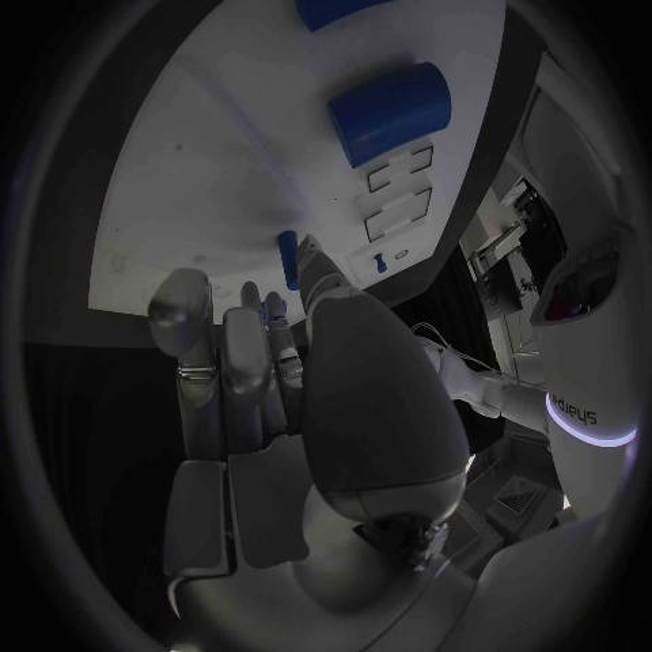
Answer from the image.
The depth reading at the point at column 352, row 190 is 13.1 centimeters.
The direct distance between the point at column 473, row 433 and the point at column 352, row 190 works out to 157.8 centimeters.
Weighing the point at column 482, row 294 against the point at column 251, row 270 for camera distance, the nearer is the point at column 251, row 270.
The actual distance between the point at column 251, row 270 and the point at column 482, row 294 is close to 170.9 centimeters.
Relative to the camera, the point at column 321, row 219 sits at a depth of 14.5 centimeters.
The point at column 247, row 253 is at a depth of 14.4 centimeters.
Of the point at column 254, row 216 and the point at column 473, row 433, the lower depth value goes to the point at column 254, row 216.
